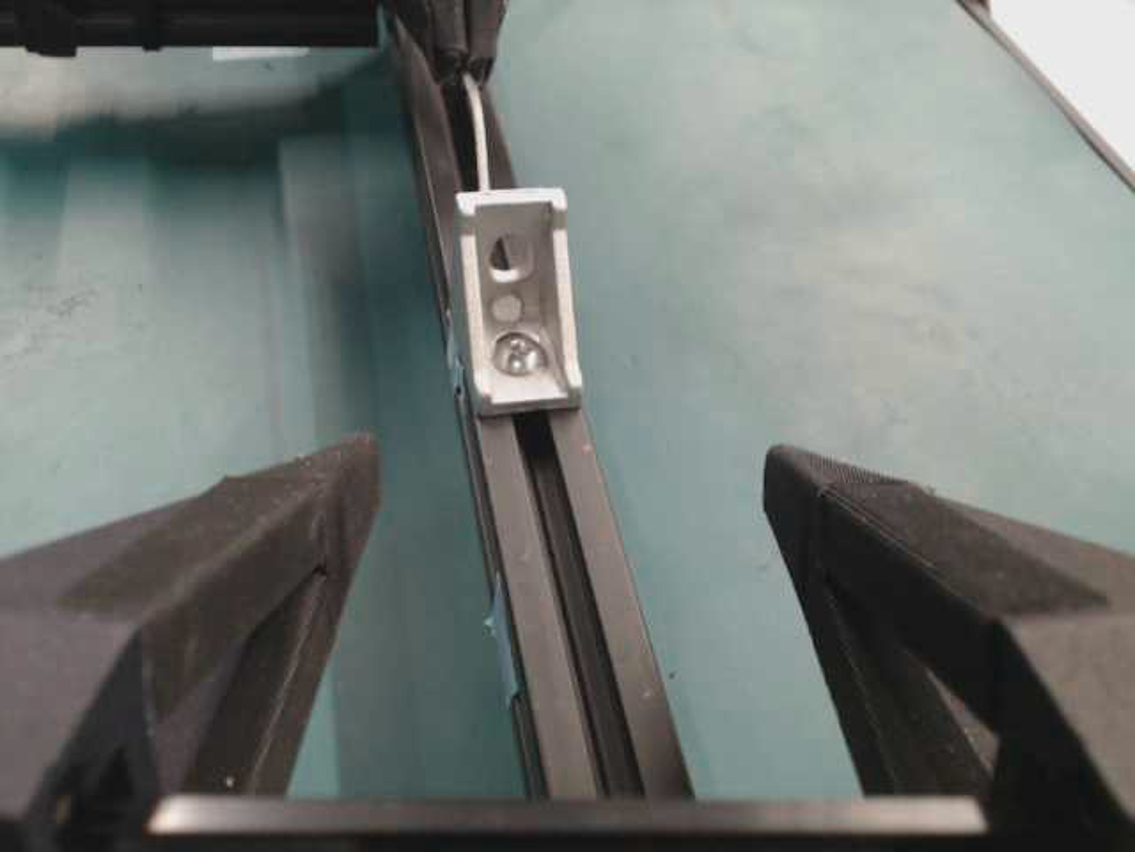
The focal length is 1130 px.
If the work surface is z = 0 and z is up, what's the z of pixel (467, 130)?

It's 1.3 in up.

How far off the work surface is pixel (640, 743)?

It's 1.5 in up.

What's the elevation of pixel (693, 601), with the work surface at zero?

Its height is 0.0 in.

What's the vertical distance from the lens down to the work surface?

It's 6.9 in up.

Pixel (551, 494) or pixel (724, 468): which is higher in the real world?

Pixel (551, 494) is higher.

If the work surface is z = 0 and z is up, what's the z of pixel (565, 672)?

Its height is 1.4 in.

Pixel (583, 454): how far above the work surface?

It's 1.4 in up.

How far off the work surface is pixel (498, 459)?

Its height is 1.4 in.

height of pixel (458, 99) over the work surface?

It's 1.3 in up.

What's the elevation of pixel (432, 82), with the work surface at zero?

It's 1.3 in up.

